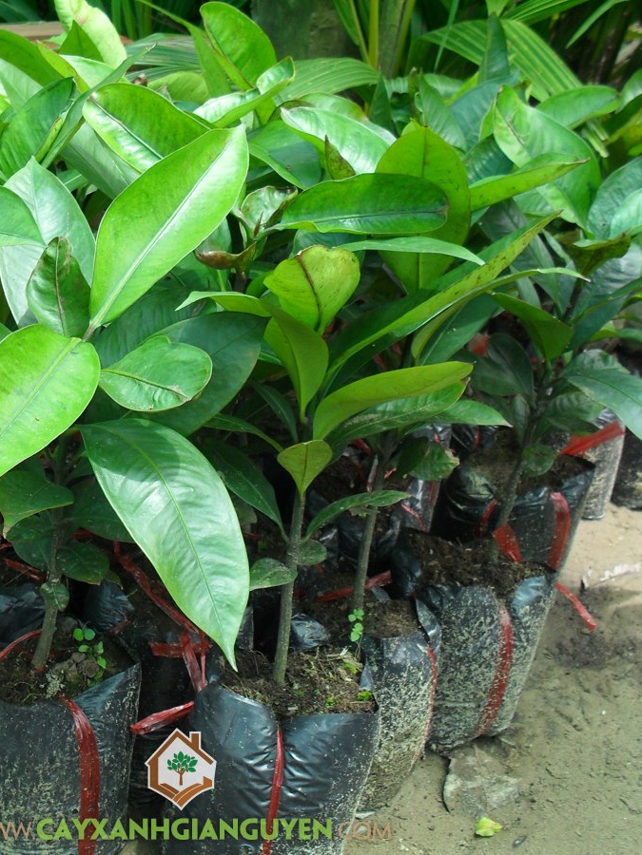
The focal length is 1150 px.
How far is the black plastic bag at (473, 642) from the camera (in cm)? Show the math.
Edges: (440, 537), (440, 753)
Real span ≈ 19.3 cm
Apparent span = 753 − 537 = 216 px
Depth = focal length × real span / apparent span = 1150 × 19.3 / 216 = 102.8 cm
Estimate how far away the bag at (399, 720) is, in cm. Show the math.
Edges: (393, 600), (386, 807)
Real span ≈ 17.0 cm
Apparent span = √((393 − 386)² + (807 − 600)²) = 207 px
Depth = focal length × real span / apparent span = 1150 × 17.0 / 207 = 94.4 cm
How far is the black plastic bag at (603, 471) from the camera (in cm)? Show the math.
Edges: (607, 409), (582, 518)
Real span ≈ 15.2 cm
Apparent span = √((607 − 582)² + (518 − 409)²) = 112 px
Depth = focal length × real span / apparent span = 1150 × 15.2 / 112 = 156.1 cm
